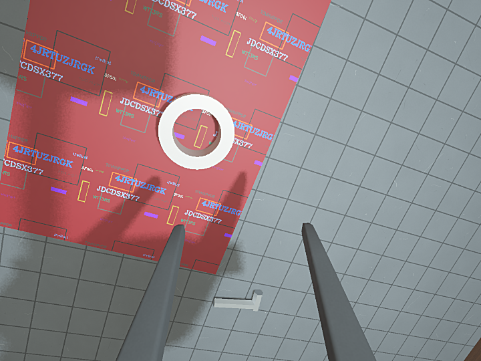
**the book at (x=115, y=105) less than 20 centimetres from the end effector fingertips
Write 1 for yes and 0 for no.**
1

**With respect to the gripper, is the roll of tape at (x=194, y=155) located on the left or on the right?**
left

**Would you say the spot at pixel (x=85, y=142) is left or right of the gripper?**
left

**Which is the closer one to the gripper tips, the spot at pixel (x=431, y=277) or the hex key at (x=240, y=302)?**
hex key at (x=240, y=302)

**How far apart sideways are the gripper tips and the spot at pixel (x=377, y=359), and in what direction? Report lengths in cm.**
right by 16.2

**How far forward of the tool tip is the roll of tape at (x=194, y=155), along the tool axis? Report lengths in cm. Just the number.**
7.9

